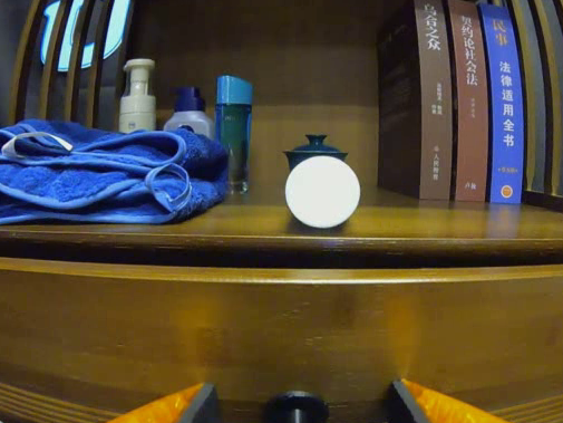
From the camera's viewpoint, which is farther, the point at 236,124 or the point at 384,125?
the point at 384,125

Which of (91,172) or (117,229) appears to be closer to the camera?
(117,229)

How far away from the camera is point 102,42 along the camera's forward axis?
40.6 centimetres

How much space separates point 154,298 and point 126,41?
0.526 m

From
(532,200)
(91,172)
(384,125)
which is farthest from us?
(384,125)

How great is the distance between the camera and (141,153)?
231mm

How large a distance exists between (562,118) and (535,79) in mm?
83

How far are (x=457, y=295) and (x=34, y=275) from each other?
17.2 centimetres

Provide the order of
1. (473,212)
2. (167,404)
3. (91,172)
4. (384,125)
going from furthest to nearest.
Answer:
(384,125) → (473,212) → (91,172) → (167,404)

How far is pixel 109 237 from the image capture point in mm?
172

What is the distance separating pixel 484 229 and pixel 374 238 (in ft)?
0.249

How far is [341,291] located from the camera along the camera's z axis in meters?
0.124

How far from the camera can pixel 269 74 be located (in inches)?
19.43

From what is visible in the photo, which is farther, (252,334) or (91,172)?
(91,172)

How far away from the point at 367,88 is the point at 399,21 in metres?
0.139

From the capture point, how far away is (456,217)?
0.734ft

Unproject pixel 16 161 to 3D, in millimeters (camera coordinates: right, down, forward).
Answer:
(-183, -45, 201)

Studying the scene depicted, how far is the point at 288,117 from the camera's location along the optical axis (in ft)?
1.649

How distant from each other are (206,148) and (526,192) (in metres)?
0.323

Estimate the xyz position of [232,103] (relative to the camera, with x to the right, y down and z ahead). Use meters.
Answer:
(-0.054, -0.135, 0.378)

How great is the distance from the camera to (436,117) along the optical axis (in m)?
0.323

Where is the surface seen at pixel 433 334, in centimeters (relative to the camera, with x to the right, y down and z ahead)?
(5.9, 5.4, 12.5)

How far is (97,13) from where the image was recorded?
39.1 centimetres
